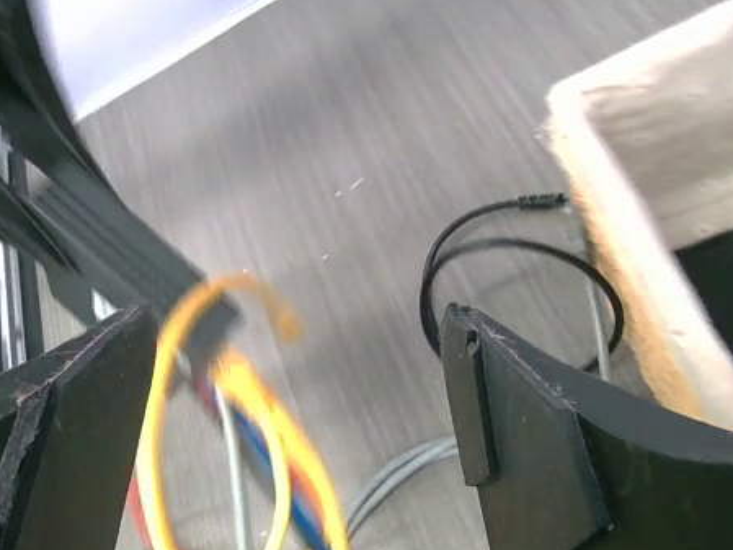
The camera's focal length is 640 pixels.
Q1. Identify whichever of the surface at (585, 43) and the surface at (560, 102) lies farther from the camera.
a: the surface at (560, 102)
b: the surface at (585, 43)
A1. b

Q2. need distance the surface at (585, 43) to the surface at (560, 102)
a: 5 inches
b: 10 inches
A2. b

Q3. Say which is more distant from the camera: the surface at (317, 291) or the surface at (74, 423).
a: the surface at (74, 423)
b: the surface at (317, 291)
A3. b

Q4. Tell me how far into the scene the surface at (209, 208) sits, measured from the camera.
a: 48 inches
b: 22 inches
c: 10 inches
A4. b

